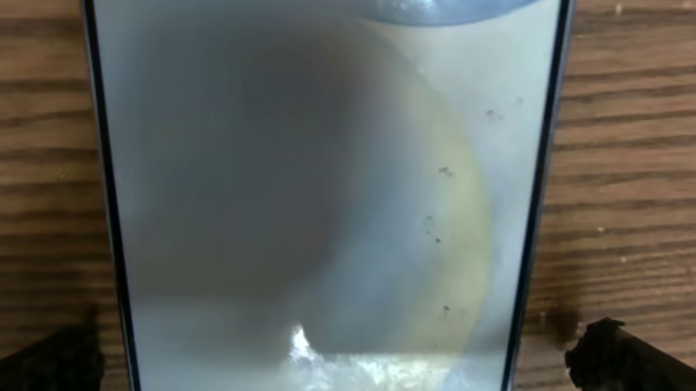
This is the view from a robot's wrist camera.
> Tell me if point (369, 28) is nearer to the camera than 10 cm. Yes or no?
yes
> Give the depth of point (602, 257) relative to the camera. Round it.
It's 10 cm away.
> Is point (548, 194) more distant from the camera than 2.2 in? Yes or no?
yes
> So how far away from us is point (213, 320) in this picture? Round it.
Approximately 9 cm.
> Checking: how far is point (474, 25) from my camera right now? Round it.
It's roughly 7 cm from the lens.
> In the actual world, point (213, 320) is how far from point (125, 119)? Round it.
About 4 cm apart.
